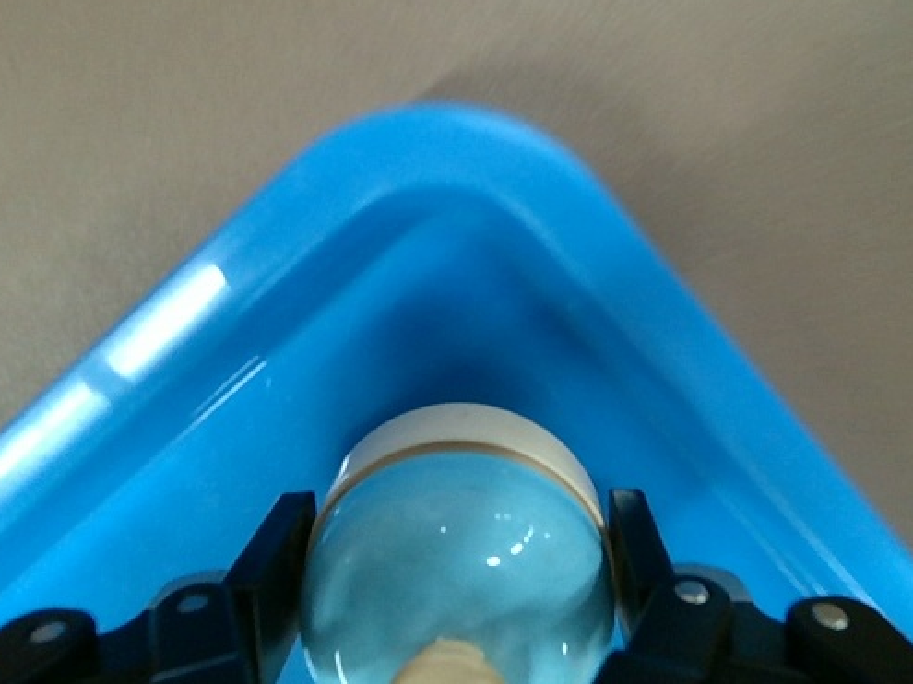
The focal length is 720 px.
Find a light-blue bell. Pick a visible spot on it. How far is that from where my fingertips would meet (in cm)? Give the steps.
Where the fingertips would meet: at (460, 519), depth ~ 16.4 cm
Light-blue bell: at (458, 590), depth ~ 11.6 cm
Forward = object depth - fingertip depth = 11.6 - 16.4 = -4.8 cm
Right of the fingertips ~ 0.3 cm
Down from the fingertips ~ -0.6 cm
Distance = sqrt(forward**2 + right**2 + down**2) = sqrt((-4.8)**2 + 0.3**2 + (-0.6)**2) = 4.8 cm
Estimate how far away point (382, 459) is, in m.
0.134
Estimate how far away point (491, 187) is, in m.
0.124
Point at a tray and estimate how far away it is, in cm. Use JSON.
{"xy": [190, 310], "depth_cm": 12.6}
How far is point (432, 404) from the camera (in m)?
0.163
